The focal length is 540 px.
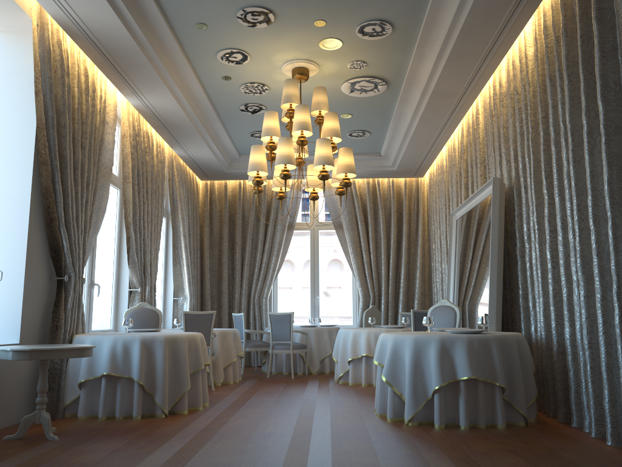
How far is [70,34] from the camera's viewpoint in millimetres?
5865

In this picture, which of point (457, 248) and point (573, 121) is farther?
point (457, 248)

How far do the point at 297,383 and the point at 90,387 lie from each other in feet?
11.6

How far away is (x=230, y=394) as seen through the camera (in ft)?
23.6

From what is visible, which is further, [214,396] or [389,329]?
[389,329]

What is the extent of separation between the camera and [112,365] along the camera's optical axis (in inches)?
214

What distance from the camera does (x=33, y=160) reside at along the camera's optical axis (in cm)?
557

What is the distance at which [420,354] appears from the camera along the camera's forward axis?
16.8ft

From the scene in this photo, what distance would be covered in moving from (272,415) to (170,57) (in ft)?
14.7

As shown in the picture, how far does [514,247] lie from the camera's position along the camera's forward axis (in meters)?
6.51

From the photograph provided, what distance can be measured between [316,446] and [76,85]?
4848 mm

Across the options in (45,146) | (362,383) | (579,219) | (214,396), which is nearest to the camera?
(579,219)

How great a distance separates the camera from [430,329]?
692 cm

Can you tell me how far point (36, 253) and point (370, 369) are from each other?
486 centimetres

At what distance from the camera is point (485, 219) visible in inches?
269

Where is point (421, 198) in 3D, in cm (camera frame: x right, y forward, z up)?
(244, 1186, 77)

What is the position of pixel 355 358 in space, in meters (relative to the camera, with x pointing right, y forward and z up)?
(0.66, 8.13, -1.88)

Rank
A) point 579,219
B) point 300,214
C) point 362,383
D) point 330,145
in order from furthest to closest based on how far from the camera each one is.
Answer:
point 300,214 → point 362,383 → point 330,145 → point 579,219

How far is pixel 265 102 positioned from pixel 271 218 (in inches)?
152

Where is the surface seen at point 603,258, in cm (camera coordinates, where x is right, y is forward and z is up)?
(237, 437, -20)

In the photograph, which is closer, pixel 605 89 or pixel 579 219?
pixel 605 89

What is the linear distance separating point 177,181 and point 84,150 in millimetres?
3870

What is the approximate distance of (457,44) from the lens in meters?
6.14
